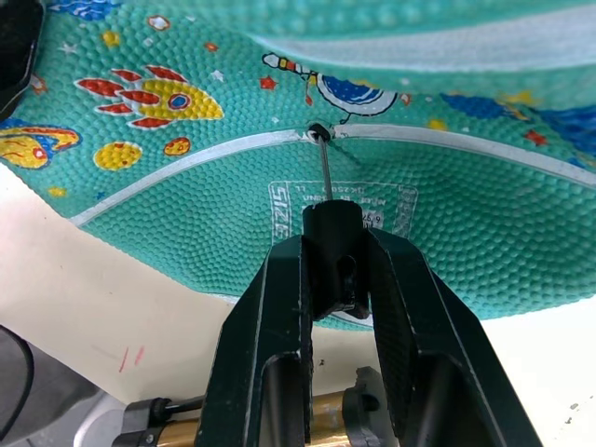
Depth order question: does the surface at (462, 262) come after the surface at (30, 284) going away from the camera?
no
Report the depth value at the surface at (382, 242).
3.4 inches from the camera.
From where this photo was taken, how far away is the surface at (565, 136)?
Around 2.9 inches.
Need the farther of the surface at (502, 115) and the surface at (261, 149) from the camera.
The surface at (261, 149), I'd say.
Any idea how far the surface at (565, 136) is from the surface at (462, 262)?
My estimate is 1.6 inches.
